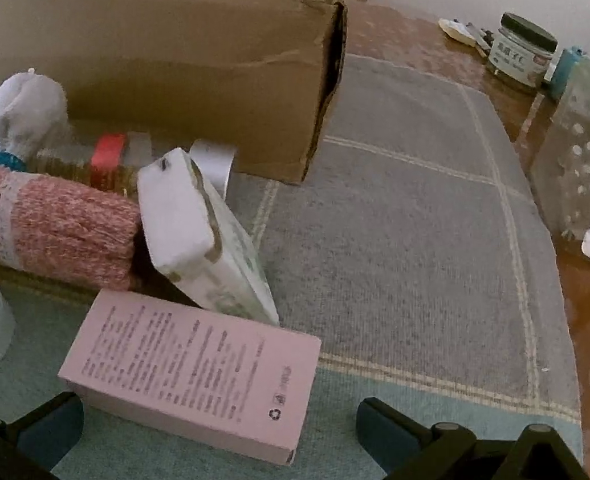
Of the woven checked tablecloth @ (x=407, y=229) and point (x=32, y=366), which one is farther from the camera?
When point (x=32, y=366) and the woven checked tablecloth @ (x=407, y=229) are compared by camera distance, the farther is the woven checked tablecloth @ (x=407, y=229).
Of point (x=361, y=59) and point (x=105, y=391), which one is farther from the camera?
When point (x=105, y=391) and point (x=361, y=59) are compared by camera distance, the farther is point (x=361, y=59).
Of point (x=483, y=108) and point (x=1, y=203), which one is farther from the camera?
When point (x=1, y=203) and point (x=483, y=108) are compared by camera distance, the farther is point (x=483, y=108).
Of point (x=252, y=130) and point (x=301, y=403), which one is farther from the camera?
When point (x=301, y=403) and point (x=252, y=130) are compared by camera distance, the farther is point (x=252, y=130).
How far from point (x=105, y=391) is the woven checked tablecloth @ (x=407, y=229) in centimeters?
As the crow flies, the woven checked tablecloth @ (x=407, y=229) to point (x=105, y=391) is 17.0 cm.
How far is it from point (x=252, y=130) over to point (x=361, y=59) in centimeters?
The distance from point (x=252, y=130) to point (x=361, y=59) is 22.0 cm.
